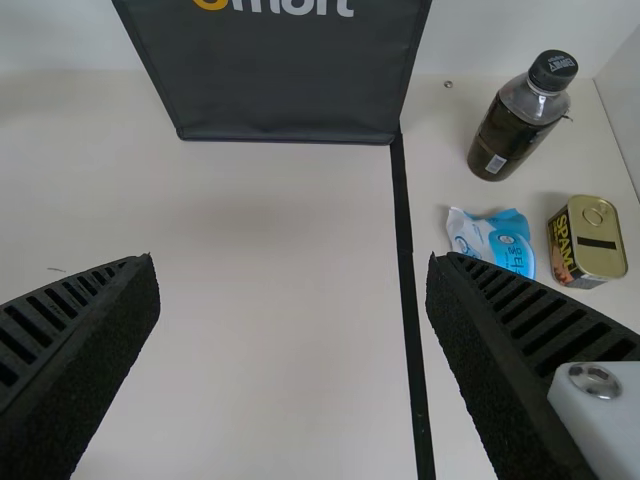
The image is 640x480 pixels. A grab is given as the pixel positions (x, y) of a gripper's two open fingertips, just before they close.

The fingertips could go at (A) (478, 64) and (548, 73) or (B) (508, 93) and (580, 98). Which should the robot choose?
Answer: B

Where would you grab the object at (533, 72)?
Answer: [[513, 72], [571, 85]]

